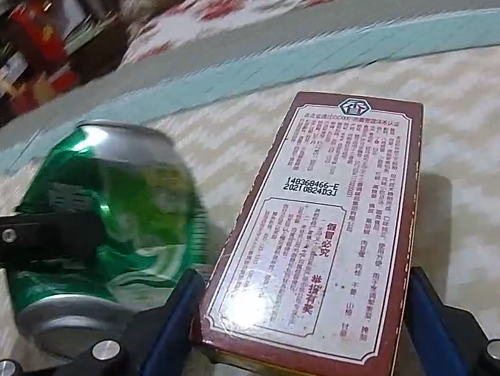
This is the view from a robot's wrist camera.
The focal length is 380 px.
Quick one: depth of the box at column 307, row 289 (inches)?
4.0 in, roughly.

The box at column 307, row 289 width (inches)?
It's about 2.2 in across.

